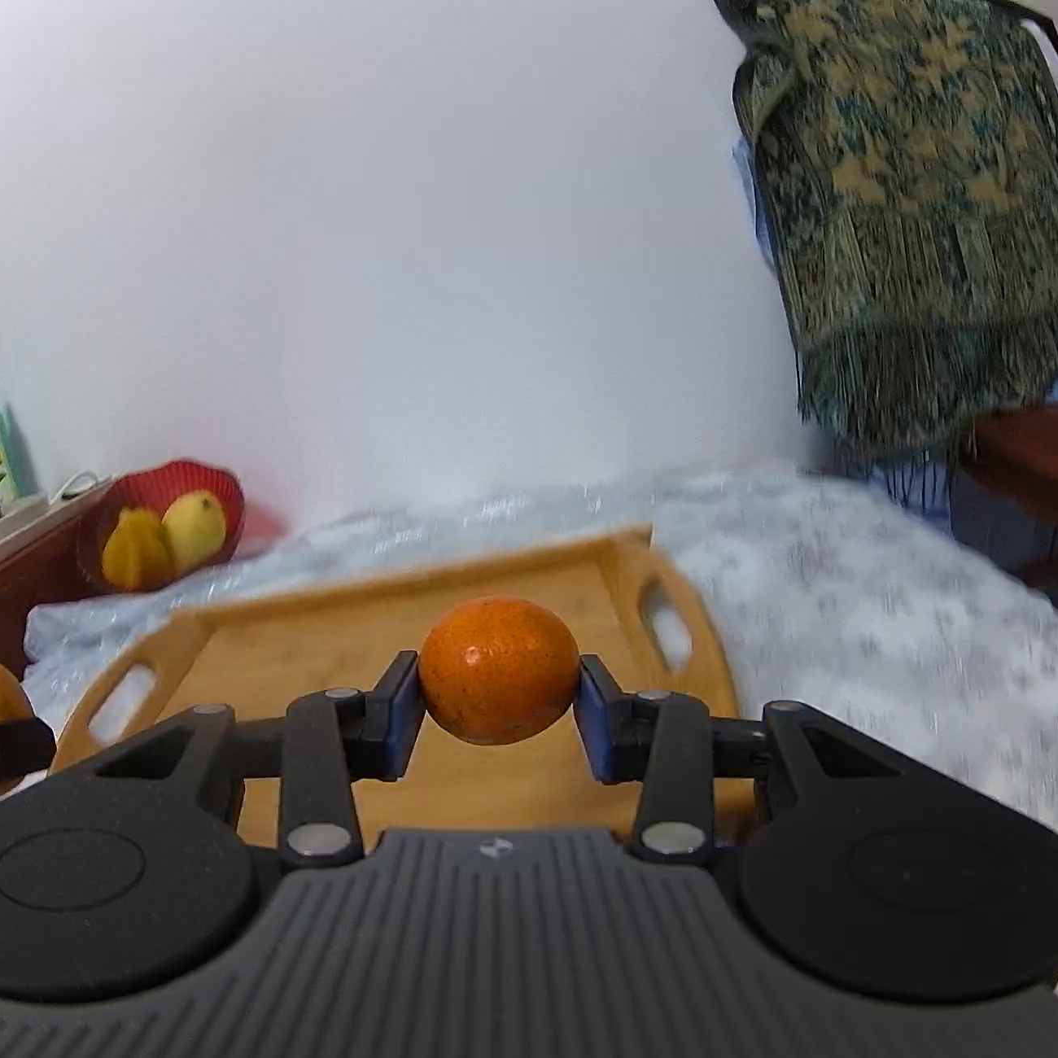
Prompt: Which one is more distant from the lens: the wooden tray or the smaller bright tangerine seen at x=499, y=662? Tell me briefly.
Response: The wooden tray is the farther one.

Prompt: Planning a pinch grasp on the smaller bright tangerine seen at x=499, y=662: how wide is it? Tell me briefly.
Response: 35 mm, roughly.

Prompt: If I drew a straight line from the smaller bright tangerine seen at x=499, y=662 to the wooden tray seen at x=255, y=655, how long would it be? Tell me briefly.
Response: About 333 mm, straight-line.

